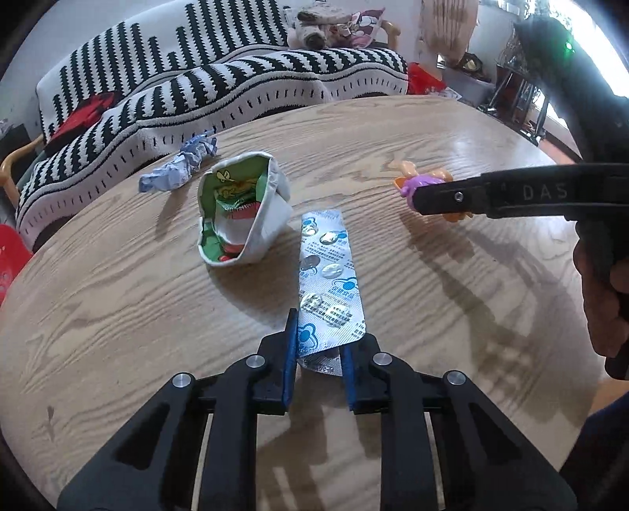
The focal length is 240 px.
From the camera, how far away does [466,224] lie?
18.4cm

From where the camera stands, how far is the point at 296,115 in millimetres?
321

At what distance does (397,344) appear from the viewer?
0.129 metres

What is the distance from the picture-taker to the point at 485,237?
0.574 ft

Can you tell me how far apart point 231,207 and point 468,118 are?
1.606ft

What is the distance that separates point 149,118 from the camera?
1.519 ft

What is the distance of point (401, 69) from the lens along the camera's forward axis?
743 millimetres

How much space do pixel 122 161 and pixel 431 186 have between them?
73.5 cm

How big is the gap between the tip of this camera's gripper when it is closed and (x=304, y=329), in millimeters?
24

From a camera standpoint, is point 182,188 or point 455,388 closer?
point 455,388

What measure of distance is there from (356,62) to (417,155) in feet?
2.293

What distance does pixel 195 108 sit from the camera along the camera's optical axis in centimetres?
51.8

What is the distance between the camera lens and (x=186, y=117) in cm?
51.9

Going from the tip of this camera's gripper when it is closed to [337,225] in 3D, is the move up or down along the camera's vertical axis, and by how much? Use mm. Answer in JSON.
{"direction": "up", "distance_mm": 54}

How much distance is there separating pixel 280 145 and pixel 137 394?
28.2 centimetres

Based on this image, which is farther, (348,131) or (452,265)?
(348,131)

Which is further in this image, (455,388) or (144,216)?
(144,216)

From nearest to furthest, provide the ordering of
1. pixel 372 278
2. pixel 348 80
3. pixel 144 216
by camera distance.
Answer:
pixel 372 278 → pixel 144 216 → pixel 348 80

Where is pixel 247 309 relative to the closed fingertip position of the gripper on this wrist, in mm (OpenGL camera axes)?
(-42, 0, -15)

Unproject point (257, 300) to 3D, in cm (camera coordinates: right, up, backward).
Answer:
(-3.7, -2.9, -14.9)

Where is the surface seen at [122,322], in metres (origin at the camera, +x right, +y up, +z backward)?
(-0.148, -0.052, -0.136)

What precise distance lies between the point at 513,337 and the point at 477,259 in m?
0.069

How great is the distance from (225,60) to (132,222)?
1021 mm

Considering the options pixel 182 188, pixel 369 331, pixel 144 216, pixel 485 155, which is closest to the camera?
pixel 369 331

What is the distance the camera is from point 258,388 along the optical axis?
0.223ft

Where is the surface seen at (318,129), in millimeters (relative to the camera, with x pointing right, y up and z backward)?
(4, 164, -286)

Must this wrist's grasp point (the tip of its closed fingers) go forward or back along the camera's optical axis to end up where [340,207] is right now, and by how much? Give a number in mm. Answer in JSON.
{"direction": "forward", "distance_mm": 66}
